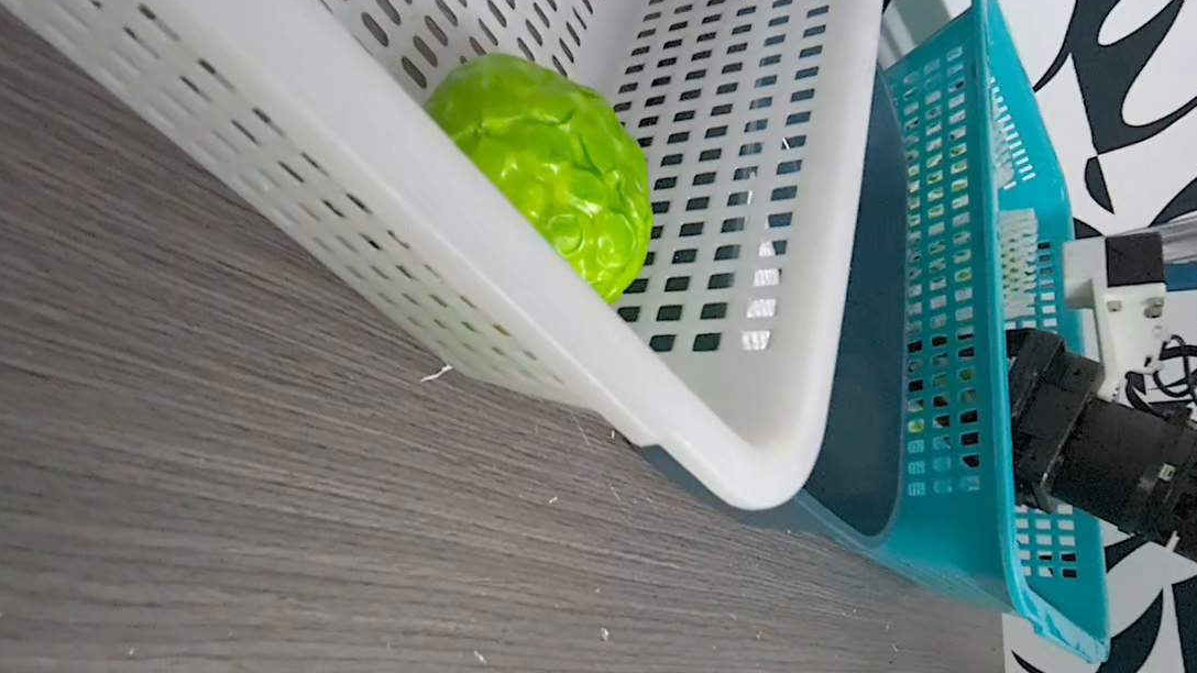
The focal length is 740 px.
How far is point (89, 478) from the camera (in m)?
0.158
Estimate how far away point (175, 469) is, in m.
0.171
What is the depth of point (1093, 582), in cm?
49.7
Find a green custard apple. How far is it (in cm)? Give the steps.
Pixel: (548, 140)
Edges: (472, 60), (647, 246)
Span in pixels = sqrt((647 - 472)^2 + (246 - 60)^2) = 255 px
Actual span ≈ 6.4 cm
Depth = focal length * actual span / span in pixels = 740 * 6.4 / 255 = 18.6 cm
